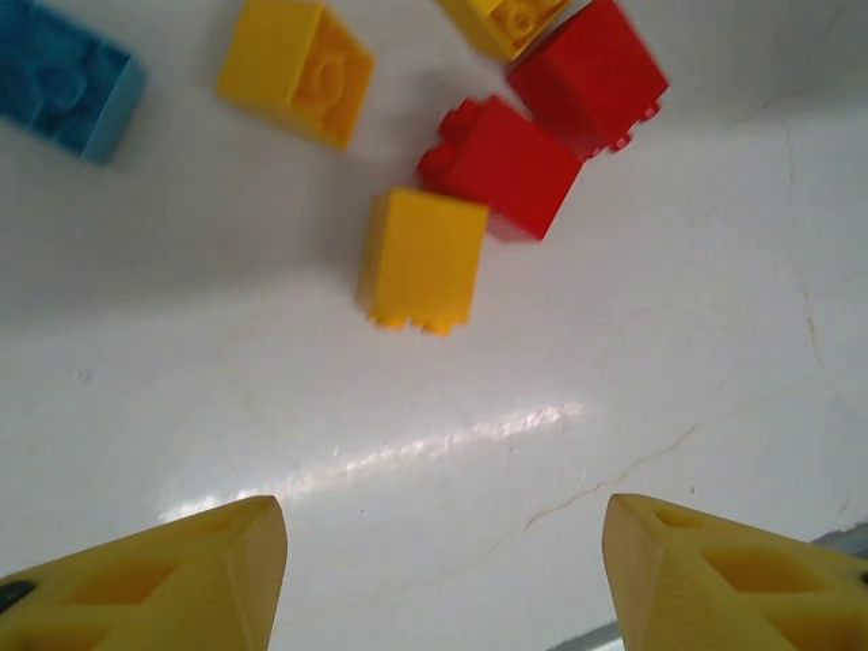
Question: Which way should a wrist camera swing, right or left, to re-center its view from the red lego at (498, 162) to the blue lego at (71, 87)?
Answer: left

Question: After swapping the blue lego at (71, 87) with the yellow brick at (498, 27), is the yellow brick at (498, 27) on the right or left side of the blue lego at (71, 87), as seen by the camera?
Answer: left

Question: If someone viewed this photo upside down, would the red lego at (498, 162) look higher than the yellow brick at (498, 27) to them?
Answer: yes

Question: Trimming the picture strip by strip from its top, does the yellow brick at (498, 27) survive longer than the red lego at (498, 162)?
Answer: no

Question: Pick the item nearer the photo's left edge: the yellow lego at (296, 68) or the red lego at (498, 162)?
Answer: the yellow lego

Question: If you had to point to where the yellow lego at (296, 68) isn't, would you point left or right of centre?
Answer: right

